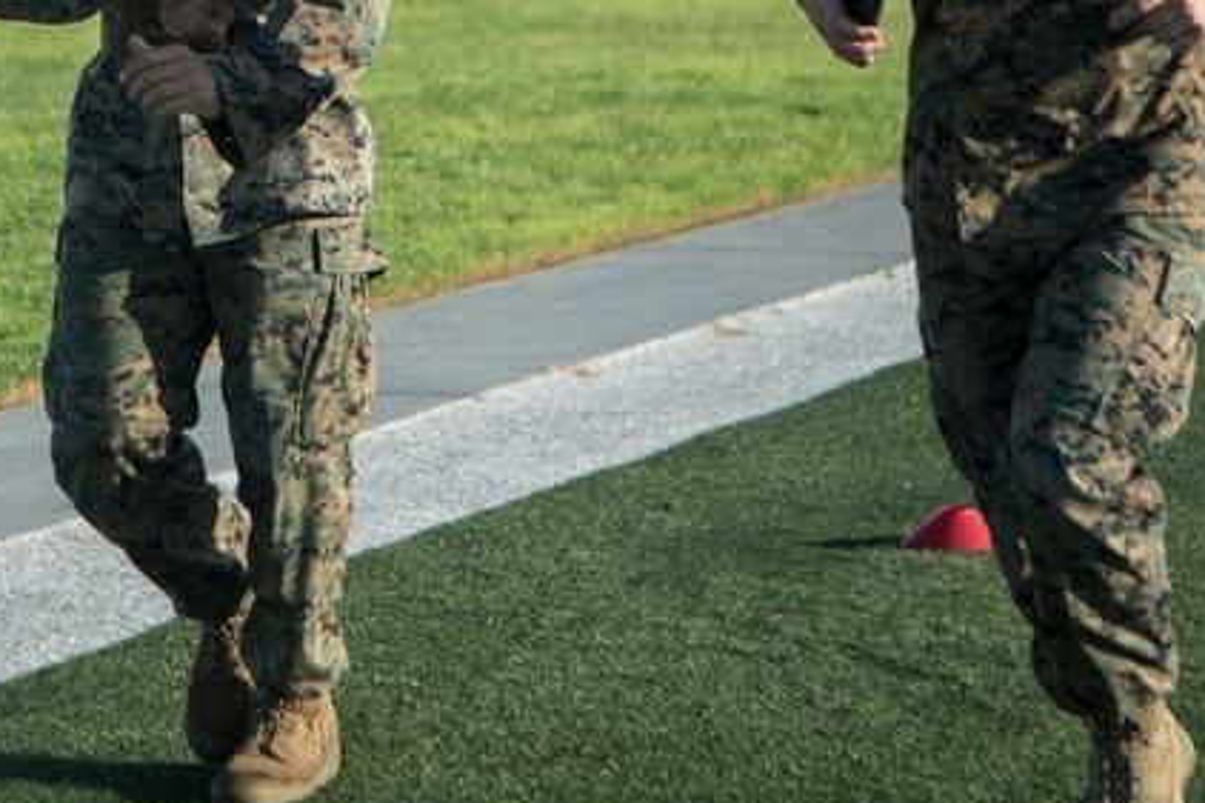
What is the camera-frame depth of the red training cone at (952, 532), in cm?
591.4
